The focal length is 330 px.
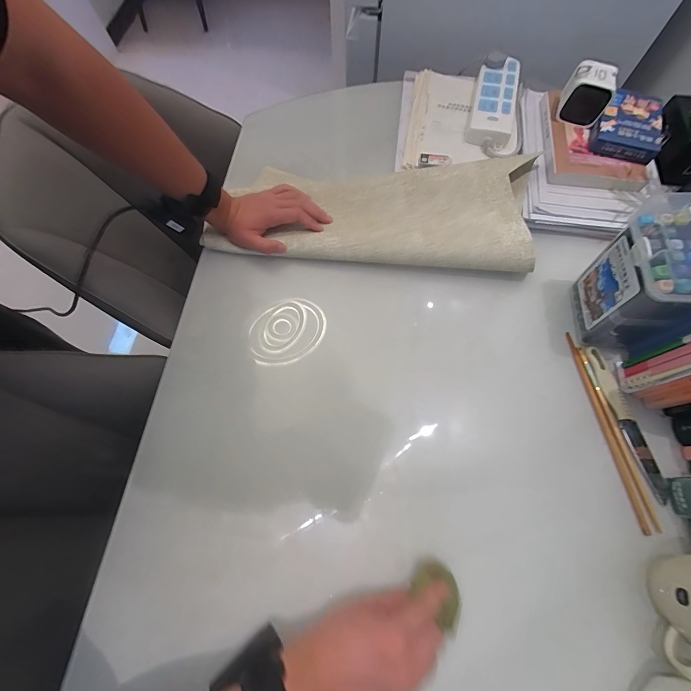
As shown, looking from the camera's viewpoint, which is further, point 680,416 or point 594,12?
point 594,12

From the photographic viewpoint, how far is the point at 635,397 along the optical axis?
0.450 meters

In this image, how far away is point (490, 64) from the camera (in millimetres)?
659

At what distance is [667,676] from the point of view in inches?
13.19

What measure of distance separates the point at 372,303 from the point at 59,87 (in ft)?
1.412

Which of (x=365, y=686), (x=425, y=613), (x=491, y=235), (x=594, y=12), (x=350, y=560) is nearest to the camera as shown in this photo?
(x=365, y=686)

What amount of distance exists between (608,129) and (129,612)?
3.088ft

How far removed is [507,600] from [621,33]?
3.130 feet

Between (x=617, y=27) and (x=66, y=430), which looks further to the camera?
(x=617, y=27)

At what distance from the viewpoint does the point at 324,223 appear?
1.795 ft

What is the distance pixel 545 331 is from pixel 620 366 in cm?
10.8

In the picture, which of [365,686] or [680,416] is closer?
[365,686]

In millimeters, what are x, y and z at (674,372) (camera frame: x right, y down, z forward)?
(384, 31, 384)

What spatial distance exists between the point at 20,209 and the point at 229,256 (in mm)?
258

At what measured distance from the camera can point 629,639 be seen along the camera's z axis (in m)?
0.360

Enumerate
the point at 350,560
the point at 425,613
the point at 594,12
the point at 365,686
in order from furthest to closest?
the point at 594,12 → the point at 350,560 → the point at 425,613 → the point at 365,686

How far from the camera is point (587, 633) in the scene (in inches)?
14.83

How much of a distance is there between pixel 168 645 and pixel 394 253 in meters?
0.563

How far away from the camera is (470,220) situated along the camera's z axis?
504 mm

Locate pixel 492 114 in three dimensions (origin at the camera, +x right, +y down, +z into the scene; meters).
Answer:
(0.271, -0.426, 0.605)

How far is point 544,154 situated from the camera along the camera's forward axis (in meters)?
0.555

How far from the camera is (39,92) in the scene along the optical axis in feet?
1.016

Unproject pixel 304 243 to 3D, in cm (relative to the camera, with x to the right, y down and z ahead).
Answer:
(-6.4, -16.1, 52.0)
